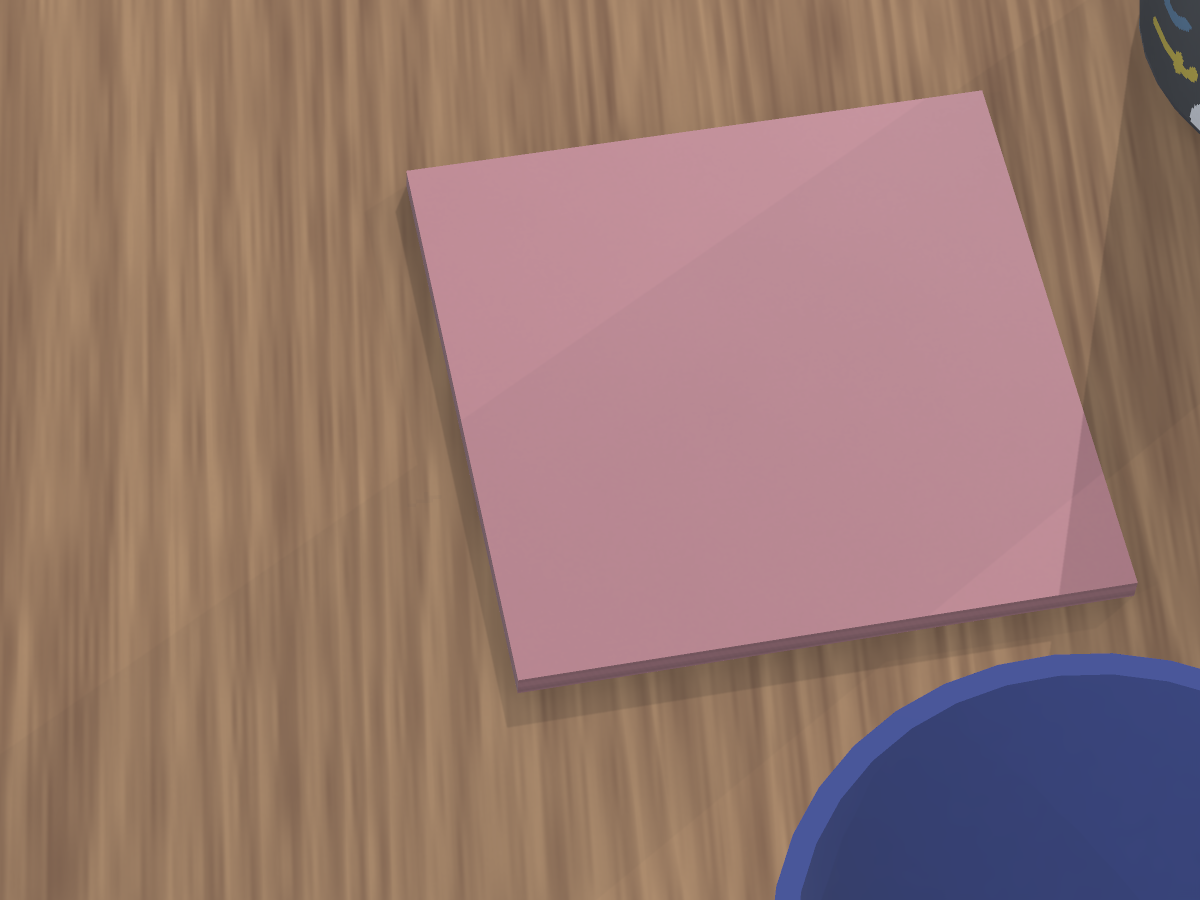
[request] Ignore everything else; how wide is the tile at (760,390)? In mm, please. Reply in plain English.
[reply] Approximately 95 mm.
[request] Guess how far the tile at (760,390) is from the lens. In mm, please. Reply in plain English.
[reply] Looks like 639 mm.
